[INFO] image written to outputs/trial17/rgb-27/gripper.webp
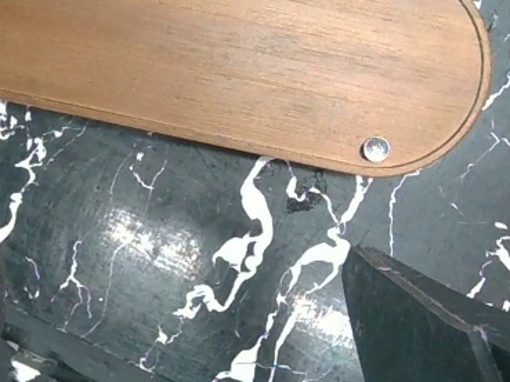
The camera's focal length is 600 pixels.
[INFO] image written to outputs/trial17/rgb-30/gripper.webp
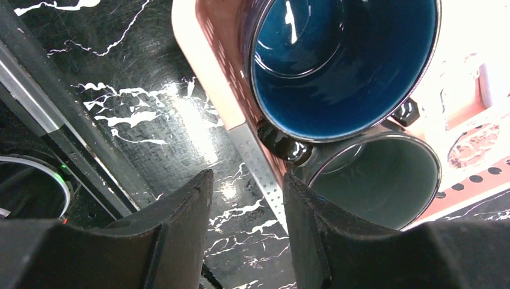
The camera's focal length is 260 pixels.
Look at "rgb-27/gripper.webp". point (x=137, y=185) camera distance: 30.7 centimeters.
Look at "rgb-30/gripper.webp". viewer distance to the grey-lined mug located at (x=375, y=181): 21.1 centimeters.
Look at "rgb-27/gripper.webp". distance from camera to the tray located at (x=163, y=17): 27.2 centimeters.
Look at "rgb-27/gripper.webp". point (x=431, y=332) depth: 10.4 centimeters.
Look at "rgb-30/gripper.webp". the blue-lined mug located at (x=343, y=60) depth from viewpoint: 17.6 centimeters.
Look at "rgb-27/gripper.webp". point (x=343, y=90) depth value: 28.0 centimeters.
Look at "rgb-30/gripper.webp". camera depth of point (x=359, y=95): 15.2 centimeters.
